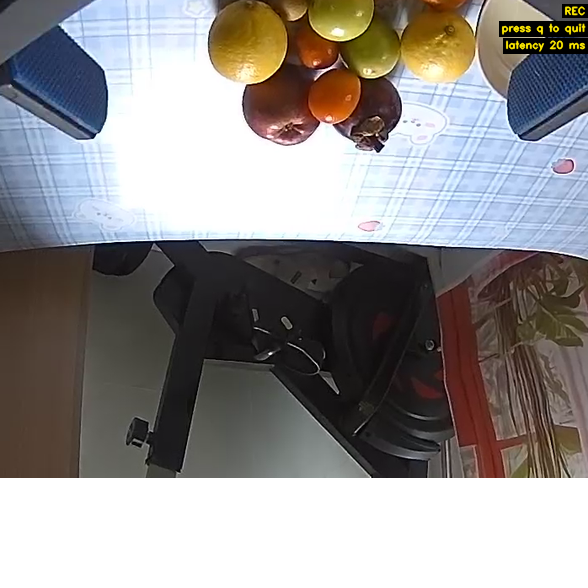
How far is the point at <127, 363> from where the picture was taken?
1443 mm
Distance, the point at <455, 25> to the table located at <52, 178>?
393 mm
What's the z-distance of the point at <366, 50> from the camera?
438 mm
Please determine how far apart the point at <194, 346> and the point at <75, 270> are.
451 mm
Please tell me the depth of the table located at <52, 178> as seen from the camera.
580 mm
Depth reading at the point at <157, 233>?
681 mm
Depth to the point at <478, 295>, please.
1367 mm
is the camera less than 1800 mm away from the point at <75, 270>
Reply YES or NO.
YES
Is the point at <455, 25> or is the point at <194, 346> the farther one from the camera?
the point at <194, 346>
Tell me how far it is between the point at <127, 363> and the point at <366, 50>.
1180 mm
